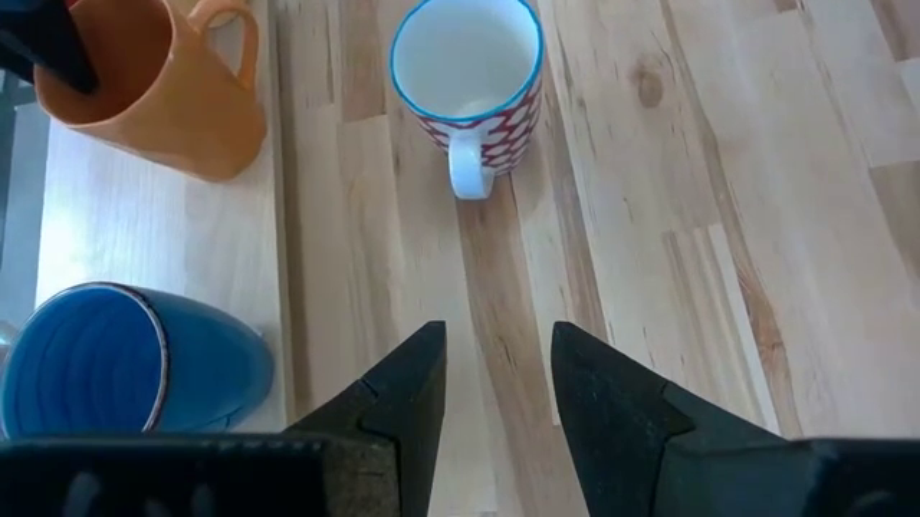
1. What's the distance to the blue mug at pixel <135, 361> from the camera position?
25.7 centimetres
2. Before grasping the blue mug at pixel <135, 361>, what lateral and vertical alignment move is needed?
19.3 centimetres left, 8.4 centimetres down
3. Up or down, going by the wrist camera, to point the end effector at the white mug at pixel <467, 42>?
up
